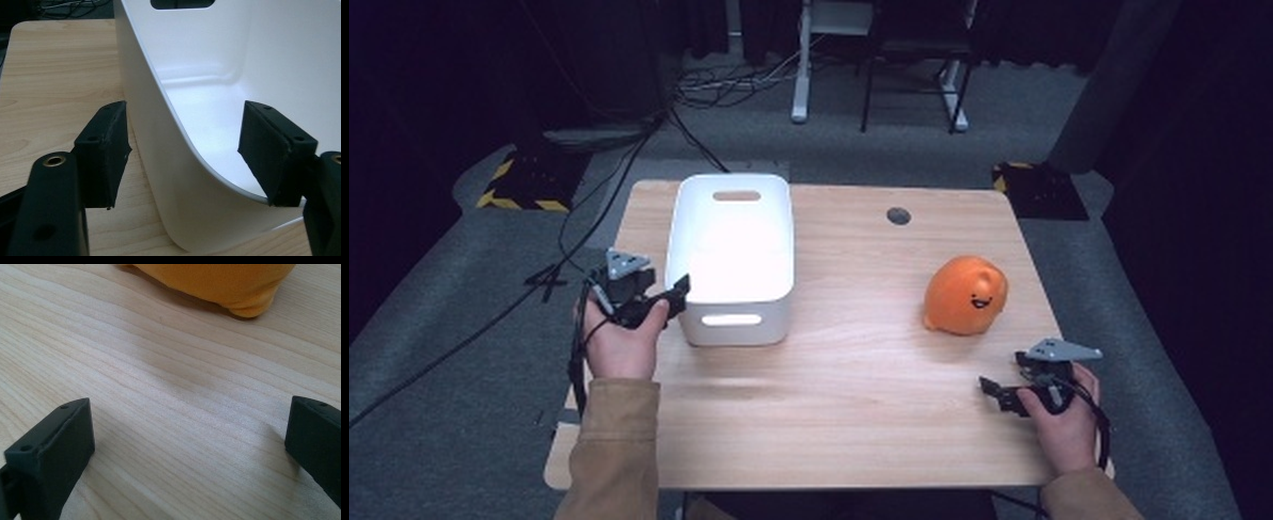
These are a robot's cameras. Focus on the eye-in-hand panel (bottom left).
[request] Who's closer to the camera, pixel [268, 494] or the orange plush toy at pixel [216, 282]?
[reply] Pixel [268, 494].
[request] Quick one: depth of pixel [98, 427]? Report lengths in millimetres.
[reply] Approximately 107 millimetres.
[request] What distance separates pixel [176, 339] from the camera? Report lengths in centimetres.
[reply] Approximately 13.1 centimetres.
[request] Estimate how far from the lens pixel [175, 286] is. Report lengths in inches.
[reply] Approximately 5.1 inches.
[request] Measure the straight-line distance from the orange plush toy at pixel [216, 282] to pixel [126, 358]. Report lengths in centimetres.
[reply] Approximately 6.0 centimetres.
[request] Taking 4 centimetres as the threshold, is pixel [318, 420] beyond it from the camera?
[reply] Yes.
